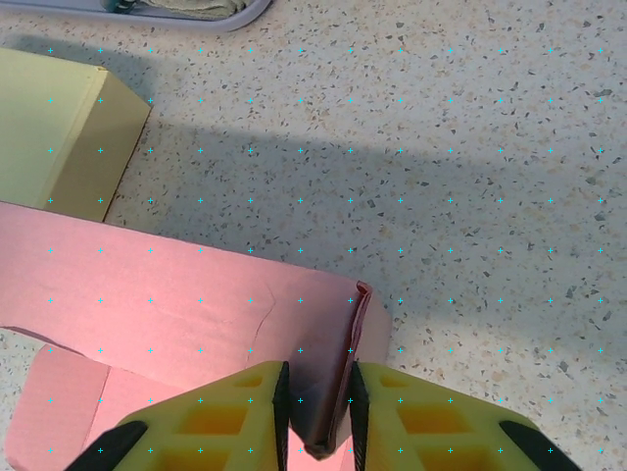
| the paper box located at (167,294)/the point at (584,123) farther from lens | point at (584,123) |
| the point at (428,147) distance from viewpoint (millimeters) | 197 |
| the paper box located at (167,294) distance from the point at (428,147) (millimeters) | 148 |
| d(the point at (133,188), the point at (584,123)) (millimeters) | 250 |
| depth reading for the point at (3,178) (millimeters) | 212 |
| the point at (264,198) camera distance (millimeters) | 215 |
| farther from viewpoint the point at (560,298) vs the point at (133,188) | point at (133,188) |
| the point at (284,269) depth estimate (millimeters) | 99 |
